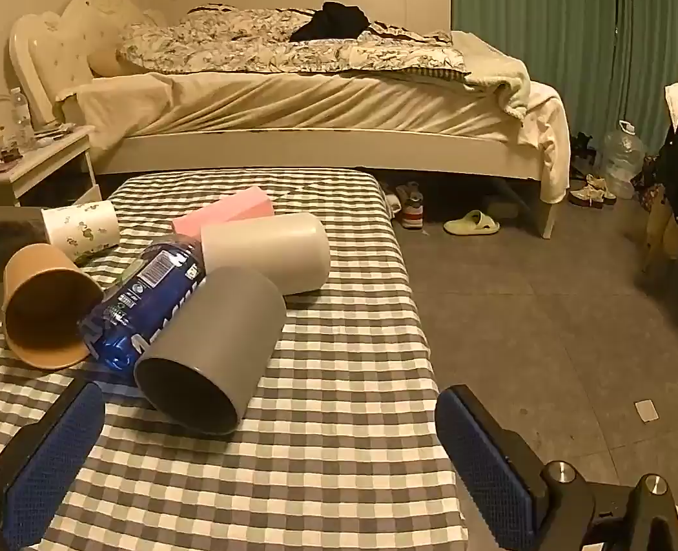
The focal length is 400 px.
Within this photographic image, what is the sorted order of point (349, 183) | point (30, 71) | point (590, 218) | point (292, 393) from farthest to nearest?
point (590, 218) > point (30, 71) > point (349, 183) > point (292, 393)

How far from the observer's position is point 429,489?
209 mm

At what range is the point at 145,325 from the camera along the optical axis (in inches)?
9.20

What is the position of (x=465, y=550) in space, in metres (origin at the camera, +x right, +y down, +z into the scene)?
(0.077, 0.151, 0.175)

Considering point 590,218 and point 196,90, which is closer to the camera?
point 196,90

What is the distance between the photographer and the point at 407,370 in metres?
0.287

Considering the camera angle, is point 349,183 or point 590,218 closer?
point 349,183

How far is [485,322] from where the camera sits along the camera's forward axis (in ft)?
3.645

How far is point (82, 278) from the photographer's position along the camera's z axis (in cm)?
26.1

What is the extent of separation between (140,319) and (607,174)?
2648 mm

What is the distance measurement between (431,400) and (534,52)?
10.285ft

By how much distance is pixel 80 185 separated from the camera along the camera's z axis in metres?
1.188

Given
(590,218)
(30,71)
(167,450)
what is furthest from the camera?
(590,218)

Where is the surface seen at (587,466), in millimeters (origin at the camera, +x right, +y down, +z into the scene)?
(594, 428, 708)

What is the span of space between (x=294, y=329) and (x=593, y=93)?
3.451 m

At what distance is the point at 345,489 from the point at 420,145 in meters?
1.247

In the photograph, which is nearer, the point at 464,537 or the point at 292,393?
the point at 464,537

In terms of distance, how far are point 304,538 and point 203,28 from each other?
2.008 m

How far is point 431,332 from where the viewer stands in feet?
3.521

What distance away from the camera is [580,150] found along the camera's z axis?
2.589m

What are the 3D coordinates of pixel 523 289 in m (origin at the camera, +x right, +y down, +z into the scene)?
(0.624, 0.049, 1.238)

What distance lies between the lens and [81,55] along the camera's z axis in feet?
4.156

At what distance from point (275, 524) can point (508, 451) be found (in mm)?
162
